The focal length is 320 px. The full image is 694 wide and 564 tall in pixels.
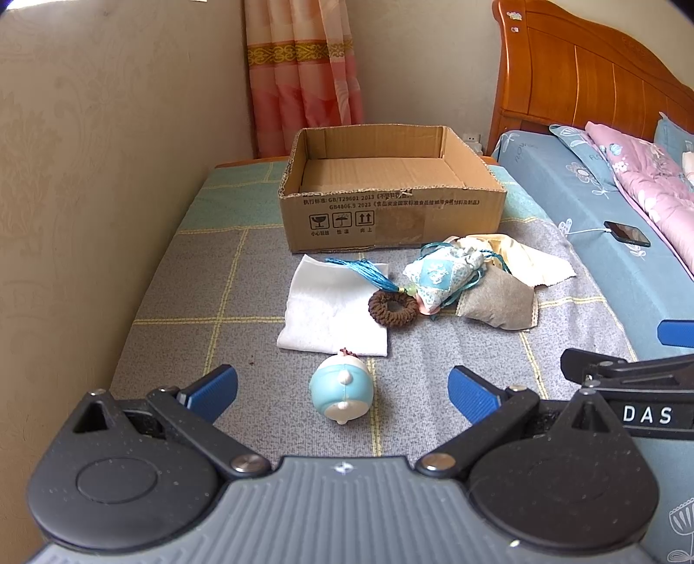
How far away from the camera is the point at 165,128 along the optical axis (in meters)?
0.389

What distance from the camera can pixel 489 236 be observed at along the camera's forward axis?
0.353 metres

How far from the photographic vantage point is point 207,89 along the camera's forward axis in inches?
20.36

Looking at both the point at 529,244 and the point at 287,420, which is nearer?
the point at 287,420

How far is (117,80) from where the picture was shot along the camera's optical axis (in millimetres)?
250

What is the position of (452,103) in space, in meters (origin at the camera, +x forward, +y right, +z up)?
(1.176, 0.476, 0.820)

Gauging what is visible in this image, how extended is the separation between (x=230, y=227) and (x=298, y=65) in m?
0.643

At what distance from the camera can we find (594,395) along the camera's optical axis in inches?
2.97

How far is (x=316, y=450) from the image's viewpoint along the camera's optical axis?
0.222 meters

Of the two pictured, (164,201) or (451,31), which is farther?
(451,31)

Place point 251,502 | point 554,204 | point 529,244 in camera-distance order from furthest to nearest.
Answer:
point 554,204 → point 529,244 → point 251,502

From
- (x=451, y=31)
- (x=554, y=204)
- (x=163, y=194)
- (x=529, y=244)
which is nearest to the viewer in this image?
(x=529, y=244)

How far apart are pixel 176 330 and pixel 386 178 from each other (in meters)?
0.361

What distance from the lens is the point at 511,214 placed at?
0.422m

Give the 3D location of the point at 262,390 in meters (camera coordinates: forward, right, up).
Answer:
(0.259, -0.068, -0.083)

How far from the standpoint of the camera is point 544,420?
3.12 inches

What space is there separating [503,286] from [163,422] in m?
0.297

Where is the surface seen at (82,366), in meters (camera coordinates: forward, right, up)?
(0.233, -0.255, -0.073)

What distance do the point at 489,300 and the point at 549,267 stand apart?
0.133m

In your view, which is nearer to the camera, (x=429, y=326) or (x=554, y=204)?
(x=429, y=326)

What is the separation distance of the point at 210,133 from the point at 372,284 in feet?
1.625

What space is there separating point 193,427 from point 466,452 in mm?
67

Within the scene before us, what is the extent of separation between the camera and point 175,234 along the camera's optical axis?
42.0cm
